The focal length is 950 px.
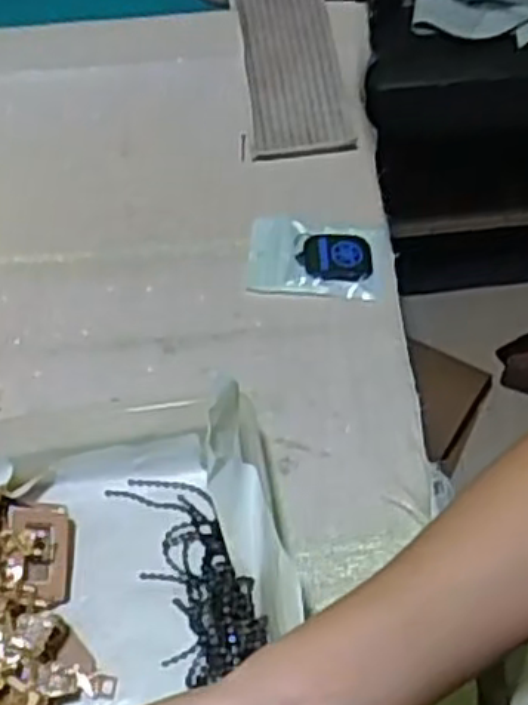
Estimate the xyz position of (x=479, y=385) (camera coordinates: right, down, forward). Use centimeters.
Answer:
(30.6, 4.7, 134.3)

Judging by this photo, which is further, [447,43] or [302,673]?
[447,43]

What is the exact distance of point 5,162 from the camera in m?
0.752

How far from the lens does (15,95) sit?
0.776 metres

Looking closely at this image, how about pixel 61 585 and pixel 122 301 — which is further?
pixel 122 301

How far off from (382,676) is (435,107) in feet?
2.316

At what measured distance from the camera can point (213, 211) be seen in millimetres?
755

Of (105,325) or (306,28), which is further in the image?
(306,28)

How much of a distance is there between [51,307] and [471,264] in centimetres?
93.6

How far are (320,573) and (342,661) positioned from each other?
20.5 cm

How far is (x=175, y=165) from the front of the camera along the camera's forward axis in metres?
0.749

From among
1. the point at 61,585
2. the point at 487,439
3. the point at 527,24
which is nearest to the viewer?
the point at 61,585

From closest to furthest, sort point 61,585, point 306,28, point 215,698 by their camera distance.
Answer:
point 215,698, point 61,585, point 306,28

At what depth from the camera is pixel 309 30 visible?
2.565 feet

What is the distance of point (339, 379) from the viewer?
642mm

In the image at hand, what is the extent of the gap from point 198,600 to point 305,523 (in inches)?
3.25

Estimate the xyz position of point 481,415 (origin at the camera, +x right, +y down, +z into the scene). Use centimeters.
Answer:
(30.5, 8.9, 133.1)

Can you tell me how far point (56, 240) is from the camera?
71.4 centimetres

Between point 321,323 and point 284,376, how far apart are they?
0.051 meters

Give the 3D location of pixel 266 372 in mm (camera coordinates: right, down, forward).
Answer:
(2, 14, 644)

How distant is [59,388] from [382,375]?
0.710 ft

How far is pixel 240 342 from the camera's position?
2.149 feet

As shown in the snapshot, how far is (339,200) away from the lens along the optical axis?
76.7cm
